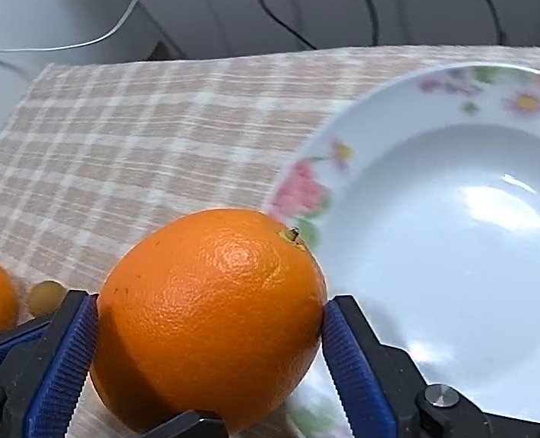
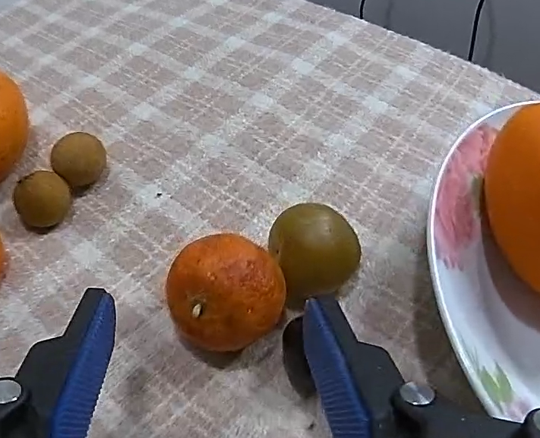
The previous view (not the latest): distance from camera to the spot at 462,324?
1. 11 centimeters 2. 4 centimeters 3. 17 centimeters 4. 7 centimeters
3.
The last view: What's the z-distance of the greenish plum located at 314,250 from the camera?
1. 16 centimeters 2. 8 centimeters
1.
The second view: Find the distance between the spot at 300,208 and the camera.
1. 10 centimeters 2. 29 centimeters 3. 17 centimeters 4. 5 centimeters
3.
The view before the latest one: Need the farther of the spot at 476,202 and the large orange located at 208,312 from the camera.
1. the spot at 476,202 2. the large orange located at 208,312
1.
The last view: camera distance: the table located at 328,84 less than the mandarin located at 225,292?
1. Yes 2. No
2.
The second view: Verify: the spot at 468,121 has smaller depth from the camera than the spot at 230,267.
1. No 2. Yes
1.
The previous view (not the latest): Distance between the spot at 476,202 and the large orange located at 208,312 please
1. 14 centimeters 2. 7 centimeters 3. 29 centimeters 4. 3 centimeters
1.
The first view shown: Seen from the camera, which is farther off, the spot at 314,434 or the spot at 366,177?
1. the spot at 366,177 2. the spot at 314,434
1.
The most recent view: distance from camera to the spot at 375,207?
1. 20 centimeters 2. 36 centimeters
1.
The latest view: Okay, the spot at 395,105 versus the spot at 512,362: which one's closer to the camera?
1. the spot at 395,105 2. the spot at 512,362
2.
